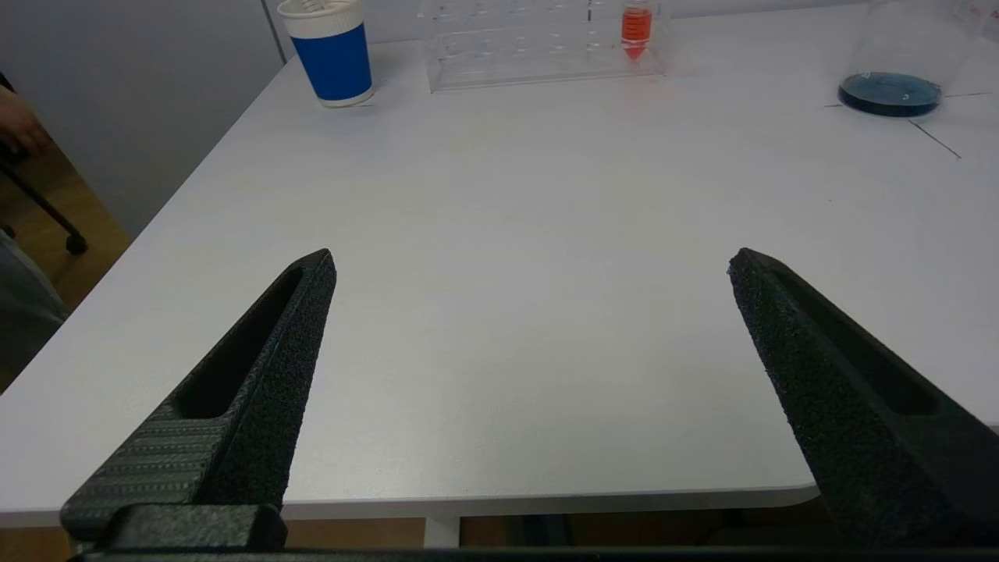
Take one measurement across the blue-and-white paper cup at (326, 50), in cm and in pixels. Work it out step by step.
Actual span ≈ 6.6 cm
Endpoints: (299, 55), (367, 45)
Span in the image = √((367 − 299)² + (55 − 45)²) = 69 px
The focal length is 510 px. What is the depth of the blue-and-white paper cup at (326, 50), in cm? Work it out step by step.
Distance from the camera = focal length × actual span ÷ span in the image = 510 × 6.6 ÷ 69 = 48.8 cm
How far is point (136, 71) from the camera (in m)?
0.71
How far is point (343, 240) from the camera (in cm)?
35.2
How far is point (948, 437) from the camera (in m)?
0.07
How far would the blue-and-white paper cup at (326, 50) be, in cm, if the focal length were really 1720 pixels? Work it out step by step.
Distance from the camera = focal length × actual span ÷ span in the image = 1720 × 6.6 ÷ 69 = 164.5 cm
